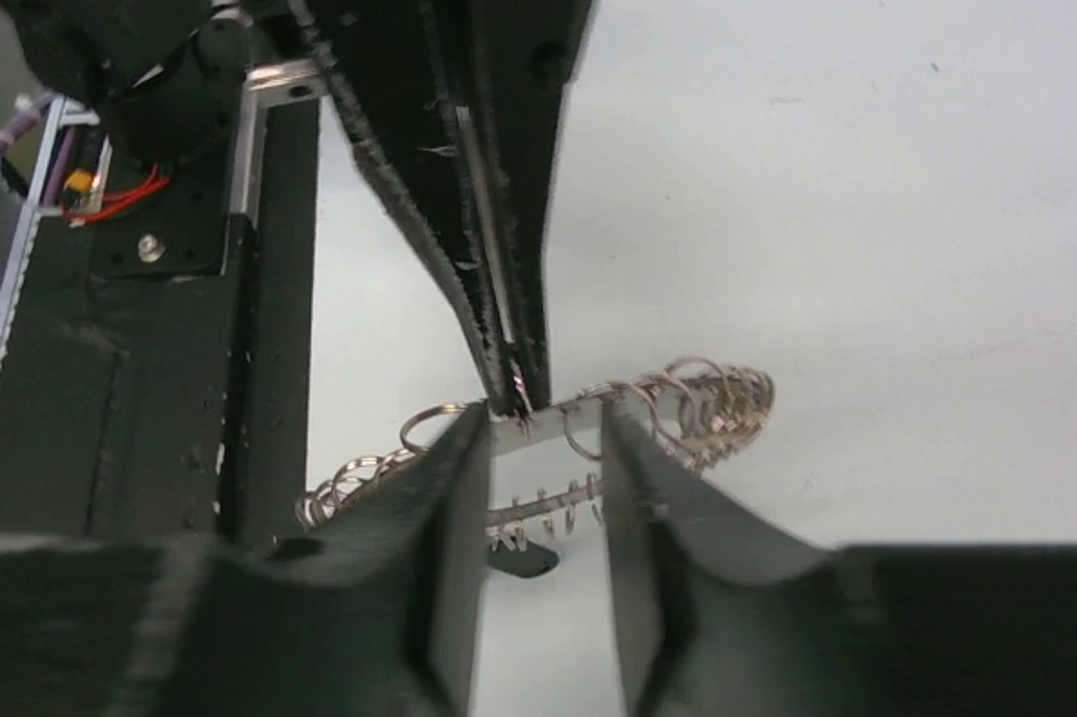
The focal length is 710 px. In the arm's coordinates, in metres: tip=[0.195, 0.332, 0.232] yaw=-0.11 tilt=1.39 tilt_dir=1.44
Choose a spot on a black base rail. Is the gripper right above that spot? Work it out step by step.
Black base rail: pixel (127, 370)
Going straight down, the gripper lands at: (521, 589)
Error right in the picture: about -0.209 m
Error up in the picture: about 0.107 m
Picture right, in the arm's axes = (cos(yaw), sin(yaw)) = (cos(-0.11), sin(-0.11)) = (0.994, -0.110)
Picture up, in the arm's axes = (-sin(yaw), cos(yaw)) = (0.110, 0.994)
Move = error right * picture right + error up * picture up = -0.209 * (0.994, -0.110) + 0.107 * (0.110, 0.994) = (-0.196, 0.129) m
New position = tip + move = (0.195, 0.332) + (-0.196, 0.129) = (-0.001, 0.461) m
Length of the move = sqrt((-0.196)^2 + 0.129^2) = 0.235 m
Lined up (within 0.02 m)? 0.235 >= 0.02, so no
